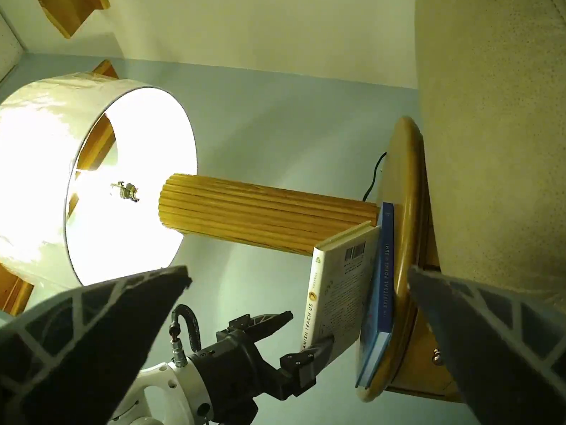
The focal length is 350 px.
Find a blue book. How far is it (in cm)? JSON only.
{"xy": [378, 317], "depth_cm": 35.9}
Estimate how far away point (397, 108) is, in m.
1.315
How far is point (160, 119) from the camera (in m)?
0.830
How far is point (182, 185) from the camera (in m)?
0.672
